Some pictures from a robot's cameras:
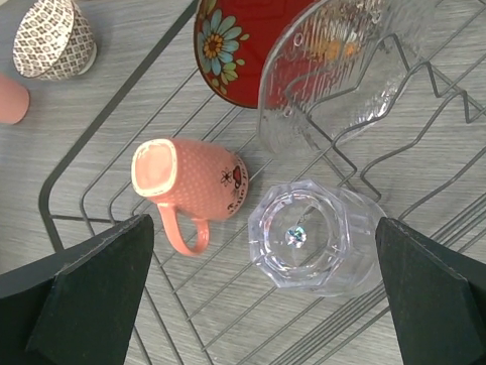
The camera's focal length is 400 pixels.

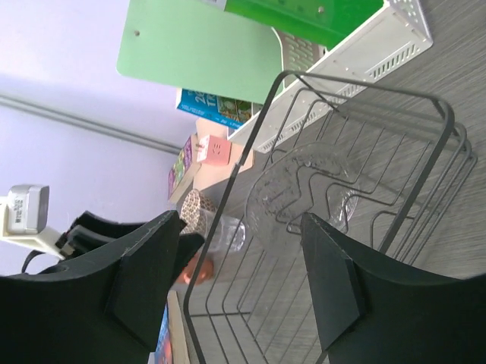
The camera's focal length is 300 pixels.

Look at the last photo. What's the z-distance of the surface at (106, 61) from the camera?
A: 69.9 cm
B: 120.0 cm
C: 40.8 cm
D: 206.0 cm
A
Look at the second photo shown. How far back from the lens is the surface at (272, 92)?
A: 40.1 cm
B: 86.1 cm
A
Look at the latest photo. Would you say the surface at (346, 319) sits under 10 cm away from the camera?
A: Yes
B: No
A
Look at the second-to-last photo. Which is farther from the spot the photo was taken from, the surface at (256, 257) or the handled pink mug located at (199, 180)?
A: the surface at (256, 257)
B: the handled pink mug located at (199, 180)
B
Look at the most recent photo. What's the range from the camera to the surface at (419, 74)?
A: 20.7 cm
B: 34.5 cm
B
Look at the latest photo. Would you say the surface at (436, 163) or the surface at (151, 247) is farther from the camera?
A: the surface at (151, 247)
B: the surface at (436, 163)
B
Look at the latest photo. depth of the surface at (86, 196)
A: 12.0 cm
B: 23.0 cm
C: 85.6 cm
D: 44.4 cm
C
